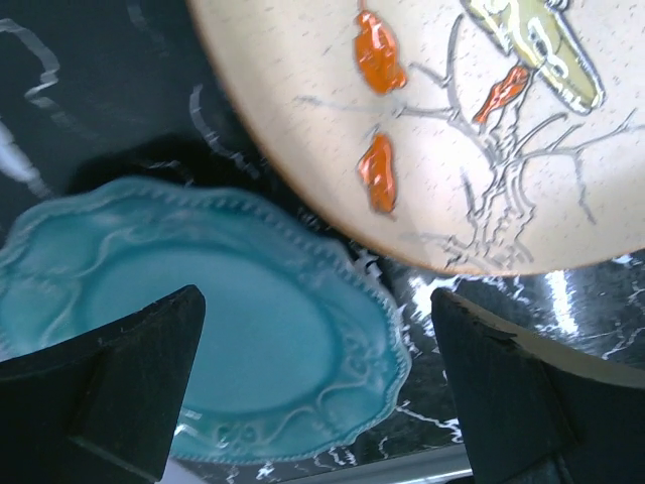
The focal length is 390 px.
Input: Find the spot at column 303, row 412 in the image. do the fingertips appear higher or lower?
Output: higher
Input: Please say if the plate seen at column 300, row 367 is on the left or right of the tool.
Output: left
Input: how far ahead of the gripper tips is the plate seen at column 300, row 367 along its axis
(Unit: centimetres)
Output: 0.9
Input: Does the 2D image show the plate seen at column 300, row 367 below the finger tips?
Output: yes
